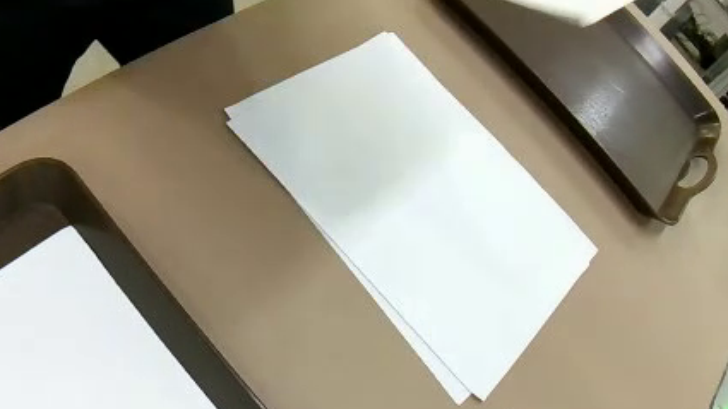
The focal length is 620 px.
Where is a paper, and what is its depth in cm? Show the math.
Pixel: (471, 252)
Opposite edges: (304, 72), (540, 327)
Size in the image = sqrt((540 - 304)^2 + (327 - 72)^2) = 347 px
Physical size: about 30.0 cm
Distance from the camera = focal length * physical size / size in the image = 620 * 30.0 / 347 = 53.6 cm
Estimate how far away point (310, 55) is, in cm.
53.8
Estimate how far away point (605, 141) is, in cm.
60.9
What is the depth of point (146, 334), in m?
0.39
